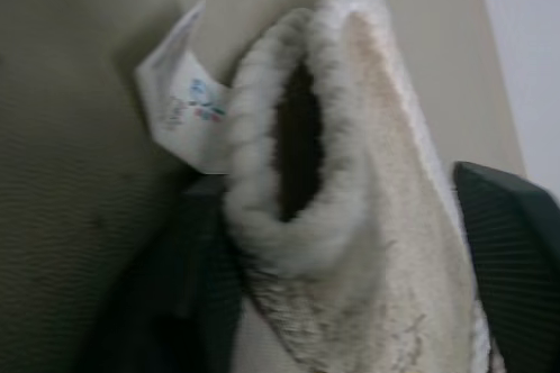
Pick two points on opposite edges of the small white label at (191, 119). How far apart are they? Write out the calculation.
Physical span ≈ 2.7 cm
Edge pixels: (168, 33), (206, 173)
Apparent span = √((206 - 168)² + (173 - 33)²) = 145 px
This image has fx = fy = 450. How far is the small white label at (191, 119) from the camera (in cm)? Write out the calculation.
Depth = focal length · physical span / apparent span = 450 · 2.7 / 145 = 8.4 cm
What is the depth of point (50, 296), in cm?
6.6
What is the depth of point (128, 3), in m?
0.081
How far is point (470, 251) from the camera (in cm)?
8.3
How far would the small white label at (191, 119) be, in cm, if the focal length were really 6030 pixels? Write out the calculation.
Depth = focal length · physical span / apparent span = 6030 · 2.7 / 145 = 112.3 cm
